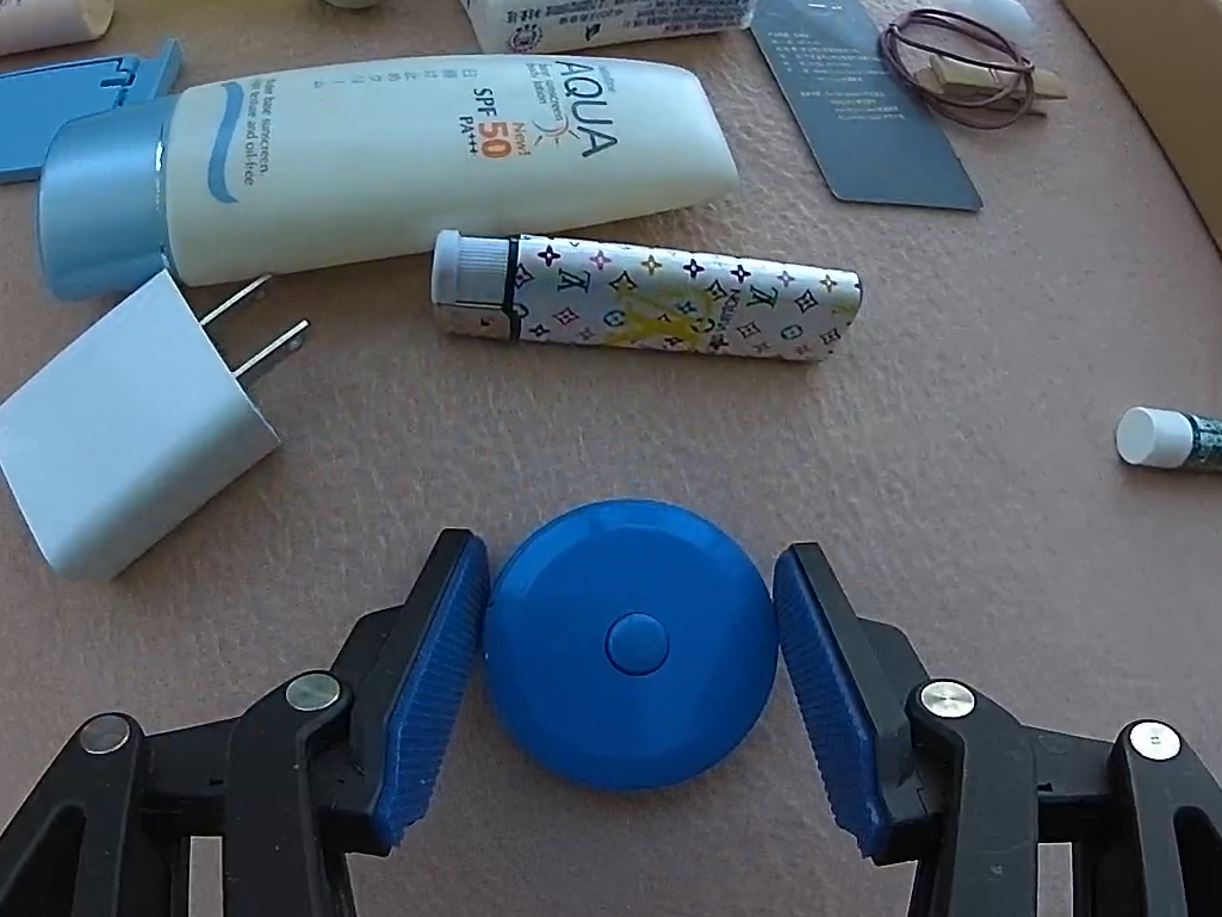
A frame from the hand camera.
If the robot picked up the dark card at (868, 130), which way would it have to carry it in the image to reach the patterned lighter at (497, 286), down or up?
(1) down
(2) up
(1) down
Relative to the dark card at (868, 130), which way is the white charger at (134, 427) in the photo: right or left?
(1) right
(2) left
(2) left
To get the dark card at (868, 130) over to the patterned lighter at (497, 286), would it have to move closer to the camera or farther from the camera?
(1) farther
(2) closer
(2) closer
